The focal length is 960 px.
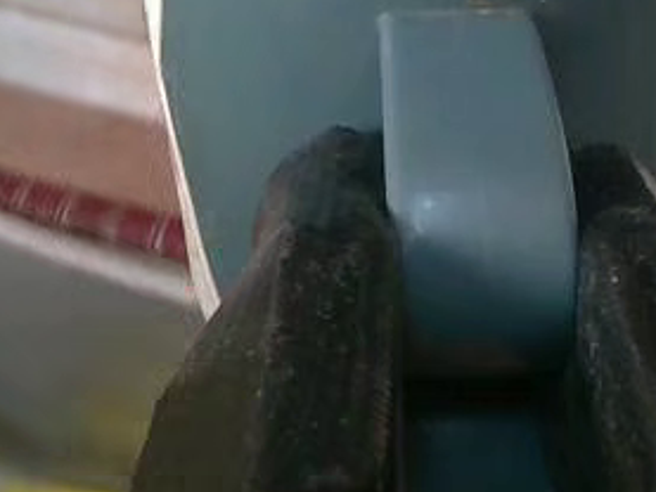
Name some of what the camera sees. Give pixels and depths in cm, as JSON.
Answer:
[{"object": "blue mug", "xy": [446, 17], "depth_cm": 9.2}]

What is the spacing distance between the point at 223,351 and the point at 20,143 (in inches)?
14.26

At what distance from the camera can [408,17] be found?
0.09 metres

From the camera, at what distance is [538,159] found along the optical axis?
0.08 m

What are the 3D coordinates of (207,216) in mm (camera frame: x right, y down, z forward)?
(-17, -4, 132)

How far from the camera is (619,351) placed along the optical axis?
6.6 centimetres

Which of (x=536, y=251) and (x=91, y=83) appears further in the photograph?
(x=91, y=83)

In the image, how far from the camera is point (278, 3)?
0.325 feet

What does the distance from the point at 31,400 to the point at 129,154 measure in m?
0.11

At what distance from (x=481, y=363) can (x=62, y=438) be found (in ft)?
1.22

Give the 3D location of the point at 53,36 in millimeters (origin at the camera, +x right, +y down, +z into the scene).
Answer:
(-123, -94, 421)

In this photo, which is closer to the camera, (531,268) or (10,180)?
(531,268)

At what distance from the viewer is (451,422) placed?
83 millimetres

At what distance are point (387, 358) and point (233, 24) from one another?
0.05m

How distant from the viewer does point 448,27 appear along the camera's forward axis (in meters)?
0.09

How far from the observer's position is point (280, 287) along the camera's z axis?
0.07 metres

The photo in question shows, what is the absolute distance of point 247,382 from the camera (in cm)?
6.3

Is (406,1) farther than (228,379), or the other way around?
(406,1)
